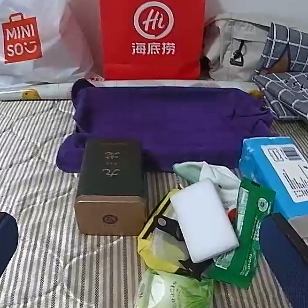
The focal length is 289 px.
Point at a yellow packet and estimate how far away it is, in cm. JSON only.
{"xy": [156, 241], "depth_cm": 29.3}
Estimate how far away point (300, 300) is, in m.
0.069
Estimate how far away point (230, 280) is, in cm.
27.7
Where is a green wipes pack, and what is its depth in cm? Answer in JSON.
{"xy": [245, 236], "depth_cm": 29.4}
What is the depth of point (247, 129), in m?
0.513
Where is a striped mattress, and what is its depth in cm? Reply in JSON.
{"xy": [32, 182], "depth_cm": 41.2}
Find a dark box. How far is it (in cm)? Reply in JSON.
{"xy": [112, 187], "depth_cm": 32.5}
